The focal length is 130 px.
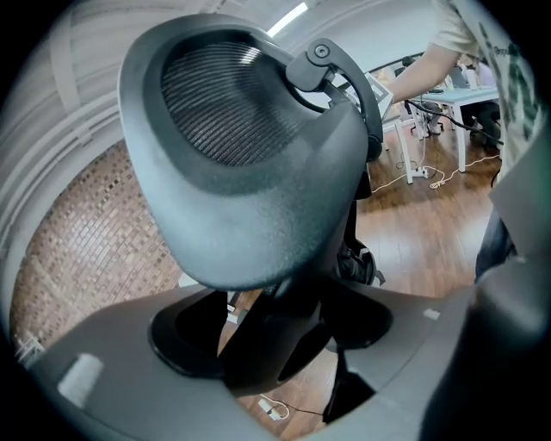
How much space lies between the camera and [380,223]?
1.036m

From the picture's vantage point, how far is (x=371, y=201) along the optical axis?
4.156 ft

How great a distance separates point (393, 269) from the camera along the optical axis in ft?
2.370

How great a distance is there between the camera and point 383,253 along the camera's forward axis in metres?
0.846

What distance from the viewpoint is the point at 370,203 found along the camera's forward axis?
1.265 metres

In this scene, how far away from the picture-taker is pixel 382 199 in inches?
46.51

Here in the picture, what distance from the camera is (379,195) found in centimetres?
124.3

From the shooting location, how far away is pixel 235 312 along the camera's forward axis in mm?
1374

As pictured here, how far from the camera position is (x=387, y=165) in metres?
1.452
